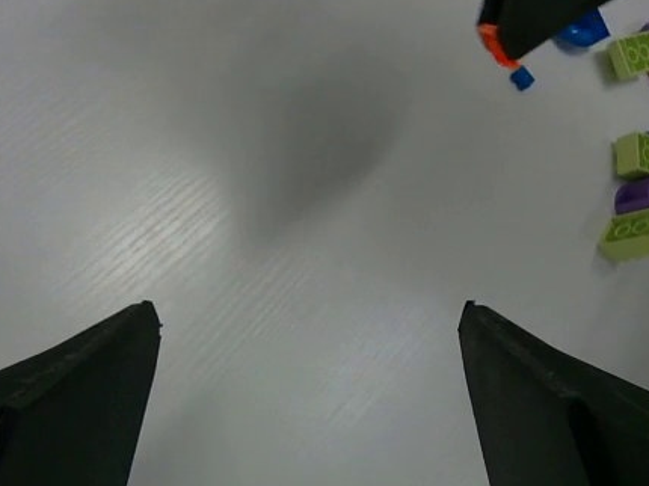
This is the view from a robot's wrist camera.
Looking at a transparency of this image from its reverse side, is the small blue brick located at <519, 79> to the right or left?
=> Left
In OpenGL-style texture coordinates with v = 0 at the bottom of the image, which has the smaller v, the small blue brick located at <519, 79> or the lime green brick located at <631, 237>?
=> The lime green brick
